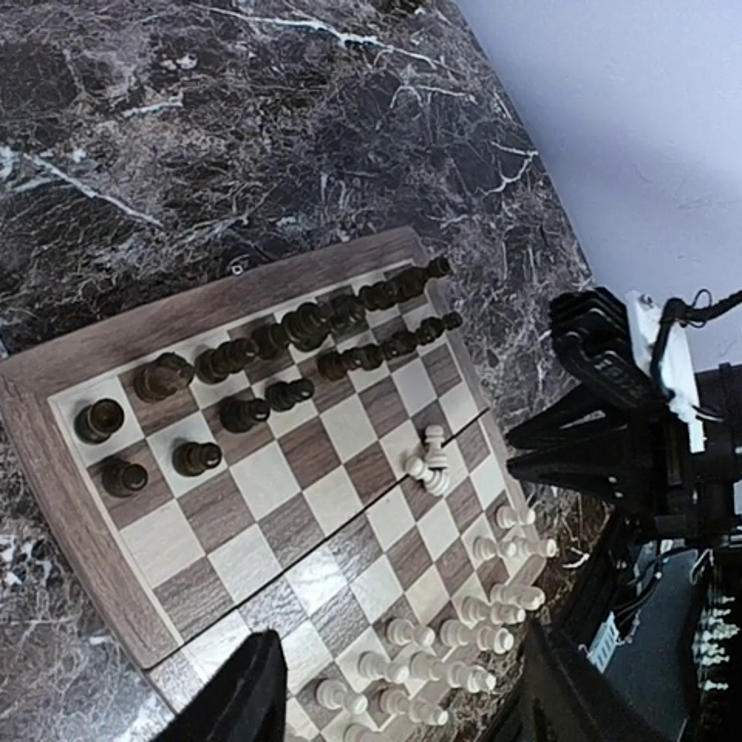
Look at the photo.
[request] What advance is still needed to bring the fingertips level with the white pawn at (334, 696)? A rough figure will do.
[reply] ~4 in.
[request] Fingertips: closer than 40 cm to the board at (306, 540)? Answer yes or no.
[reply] Yes.
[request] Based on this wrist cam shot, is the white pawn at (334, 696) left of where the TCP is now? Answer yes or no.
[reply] Yes.
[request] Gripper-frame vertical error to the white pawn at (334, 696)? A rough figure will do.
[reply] Down: 7 in.
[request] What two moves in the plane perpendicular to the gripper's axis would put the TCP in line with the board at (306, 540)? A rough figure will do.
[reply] Left: 2 in, down: 4 in.
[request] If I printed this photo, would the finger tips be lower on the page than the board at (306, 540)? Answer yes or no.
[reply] Yes.
